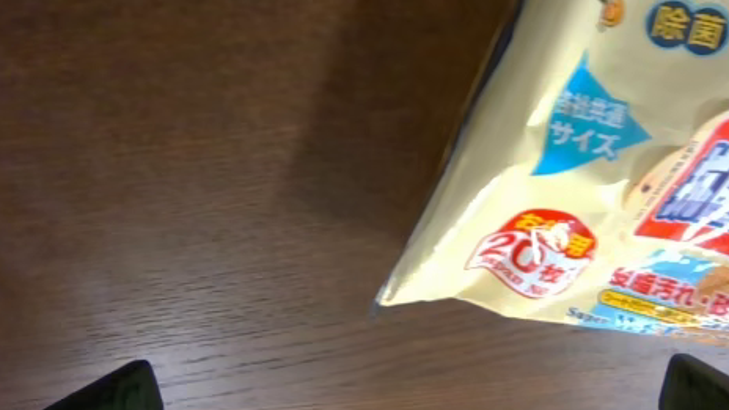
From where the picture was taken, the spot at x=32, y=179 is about 19 centimeters away.
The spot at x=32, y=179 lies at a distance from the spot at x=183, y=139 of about 6 centimeters.
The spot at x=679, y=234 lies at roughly 14 centimeters from the camera.
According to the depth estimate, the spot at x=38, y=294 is 21 centimeters from the camera.
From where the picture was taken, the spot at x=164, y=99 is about 17 centimeters away.
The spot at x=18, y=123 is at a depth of 18 centimeters.
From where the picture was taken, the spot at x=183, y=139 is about 17 centimeters away.
